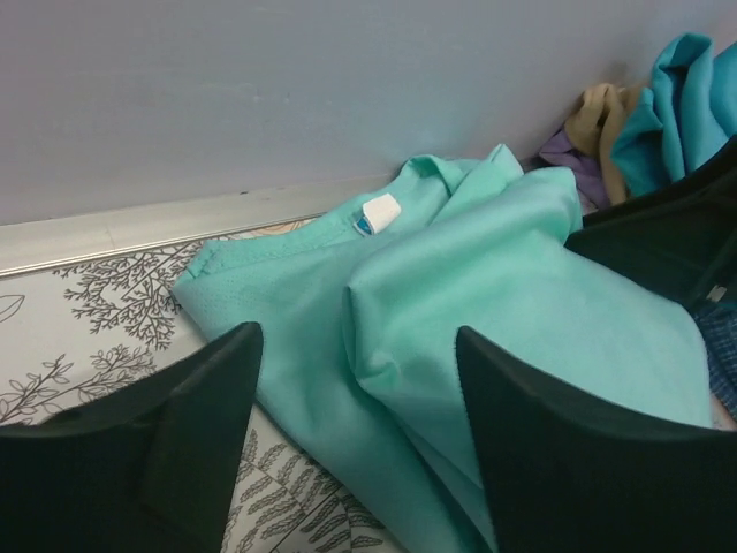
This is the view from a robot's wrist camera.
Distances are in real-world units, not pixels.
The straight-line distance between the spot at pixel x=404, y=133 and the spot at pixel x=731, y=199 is 18.3 cm.
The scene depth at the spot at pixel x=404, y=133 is 25.6 cm.
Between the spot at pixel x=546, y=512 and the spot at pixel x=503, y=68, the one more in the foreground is the spot at pixel x=546, y=512.
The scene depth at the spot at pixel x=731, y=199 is 24.4 cm.
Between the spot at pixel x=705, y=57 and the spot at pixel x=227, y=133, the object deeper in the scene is the spot at pixel x=705, y=57.
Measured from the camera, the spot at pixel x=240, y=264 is 17.3 cm away.
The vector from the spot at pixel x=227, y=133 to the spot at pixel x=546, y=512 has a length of 16.5 cm.
